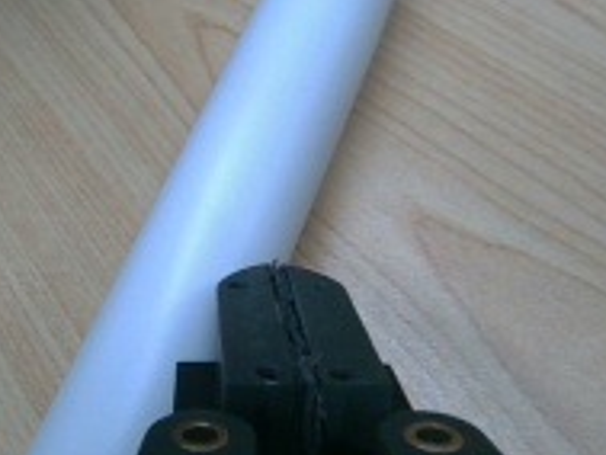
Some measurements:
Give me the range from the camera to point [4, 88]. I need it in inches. 6.3
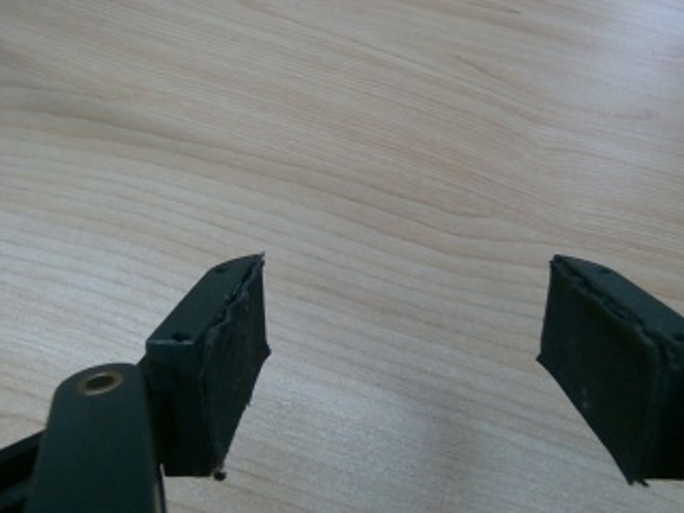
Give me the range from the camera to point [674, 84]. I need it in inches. 8.8
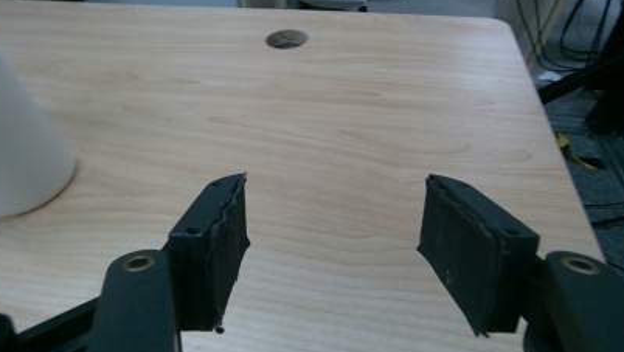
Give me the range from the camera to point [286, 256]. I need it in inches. 7.8
